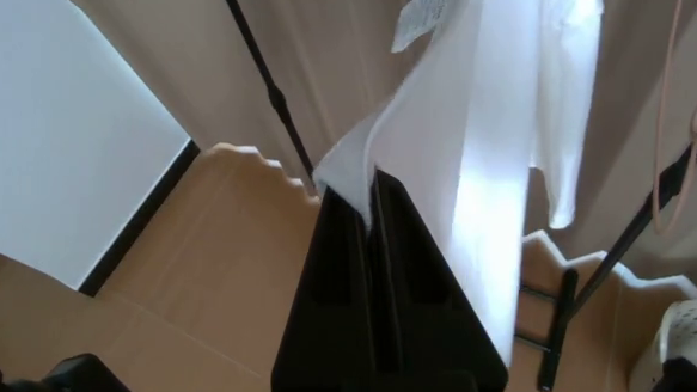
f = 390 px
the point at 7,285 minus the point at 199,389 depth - 0.48 metres.
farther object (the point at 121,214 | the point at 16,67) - The point at 121,214.
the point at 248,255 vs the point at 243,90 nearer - The point at 243,90.
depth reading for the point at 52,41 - 1.31 metres.
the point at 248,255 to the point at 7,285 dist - 1.29 metres.
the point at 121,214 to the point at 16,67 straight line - 0.72 metres.
